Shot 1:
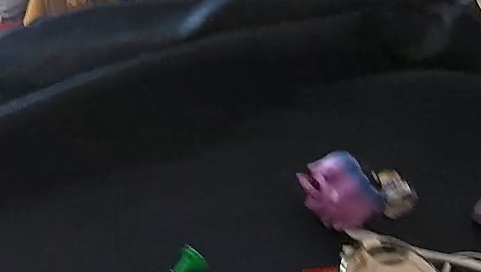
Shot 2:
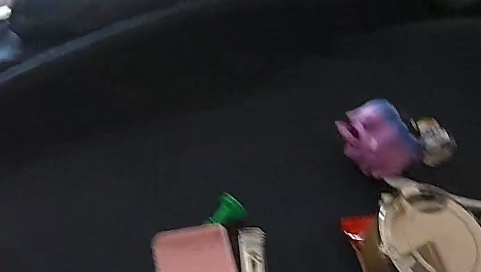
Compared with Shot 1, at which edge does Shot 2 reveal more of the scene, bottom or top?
Bottom
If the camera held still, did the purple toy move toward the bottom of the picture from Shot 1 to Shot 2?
No
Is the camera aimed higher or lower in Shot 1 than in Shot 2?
Higher
